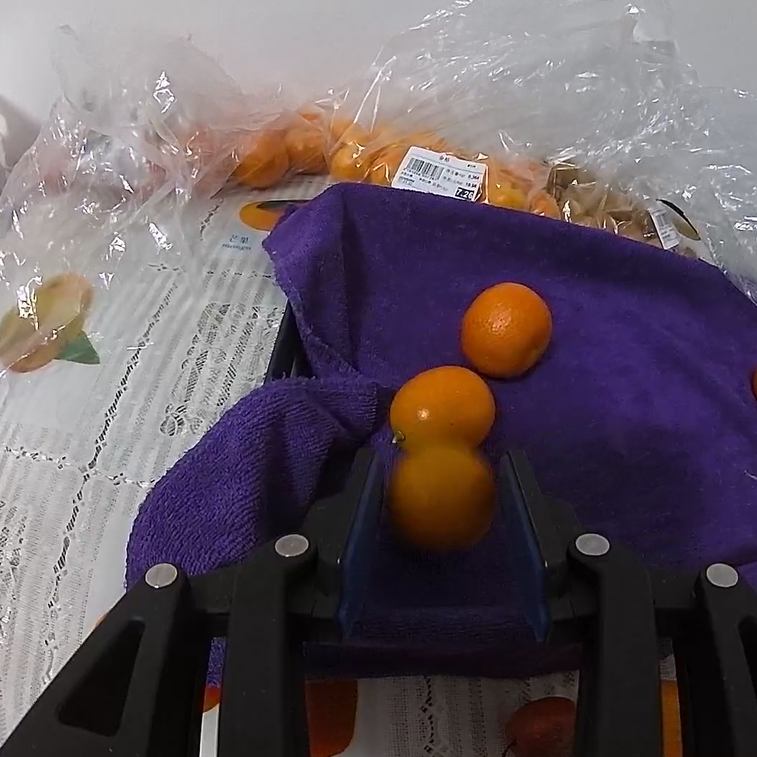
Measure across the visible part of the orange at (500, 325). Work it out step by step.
Physical size ~ 3.6 cm
Opposite edges: (475, 299), (536, 361)
Size in the image = sqrt((536 - 475)**2 + (361 - 299)**2) = 87 px
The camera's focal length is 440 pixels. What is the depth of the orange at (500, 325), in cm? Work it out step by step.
Depth = focal length * physical size / size in the image = 440 * 3.6 / 87 = 18.2 cm
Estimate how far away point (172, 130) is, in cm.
18.5
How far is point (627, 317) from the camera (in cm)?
24.9
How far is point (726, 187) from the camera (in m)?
0.279
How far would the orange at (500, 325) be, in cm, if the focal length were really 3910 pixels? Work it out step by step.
Depth = focal length * physical size / size in the image = 3910 * 3.6 / 87 = 161.8 cm
